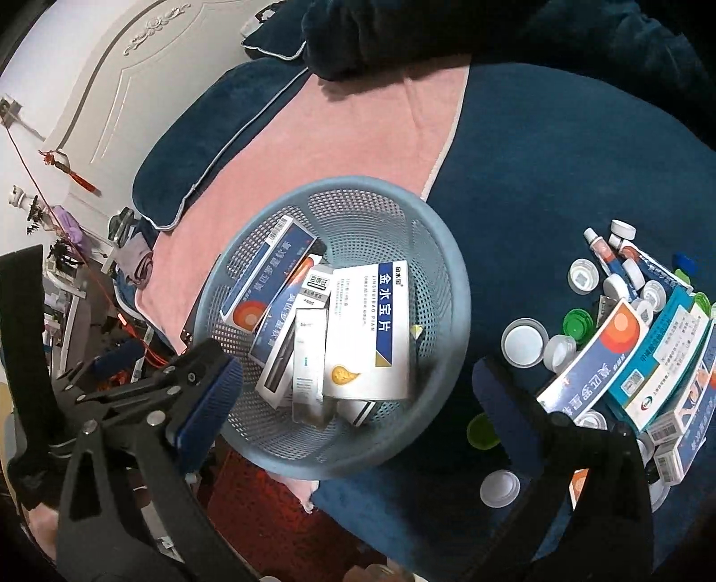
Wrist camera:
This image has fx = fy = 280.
To pick up the box located at (369, 340), how wide is it across? (in centimetres)
About 6.0 centimetres.
Which is nearer in depth, the pale blue basket located at (369, 221) or the pink towel located at (389, 126)?
The pale blue basket.
Tell me the distance between the camera and the box located at (369, 340). (in centimetres)
About 18.9 centimetres.
